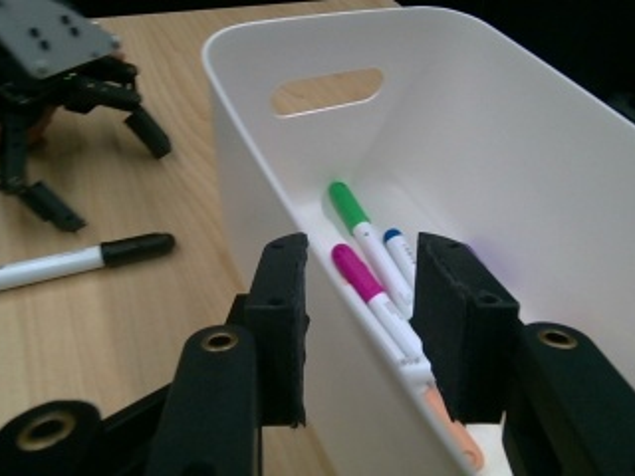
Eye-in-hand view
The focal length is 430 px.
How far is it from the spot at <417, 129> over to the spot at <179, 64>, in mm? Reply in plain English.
The segment joining the spot at <417, 129> and the spot at <179, 64> has a length of 276 millimetres.

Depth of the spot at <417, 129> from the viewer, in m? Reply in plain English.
Relative to the camera, the spot at <417, 129> sits at a depth of 0.321 metres.

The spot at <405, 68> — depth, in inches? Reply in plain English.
Looking through the camera, the spot at <405, 68> is about 11.4 inches away.

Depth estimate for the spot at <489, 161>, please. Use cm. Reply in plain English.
Along the camera's viewing axis, the spot at <489, 161> is 28.9 centimetres out.

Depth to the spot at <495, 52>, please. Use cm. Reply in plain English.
Along the camera's viewing axis, the spot at <495, 52> is 26.0 centimetres out.

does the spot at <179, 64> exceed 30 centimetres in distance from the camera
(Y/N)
Y

